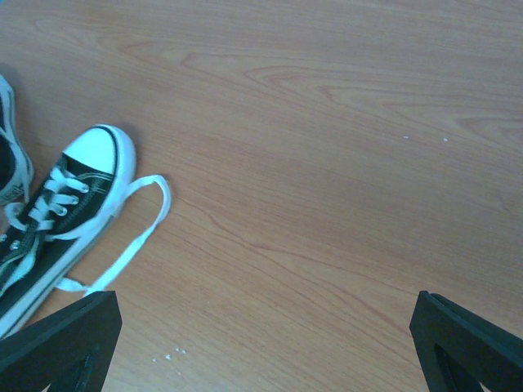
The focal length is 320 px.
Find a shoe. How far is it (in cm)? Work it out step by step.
Location: (84, 192)
Endpoints: (29, 201), (109, 283)
Size in pixels = sqrt((109 - 29)^2 + (283 - 201)^2) = 115 px
Real size ≈ 11.7 cm
Depth = focal length * real size / size in pixels = 320 * 11.7 / 115 = 32.6 cm
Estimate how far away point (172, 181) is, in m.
0.34
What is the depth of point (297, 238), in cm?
29.5
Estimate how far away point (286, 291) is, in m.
0.28
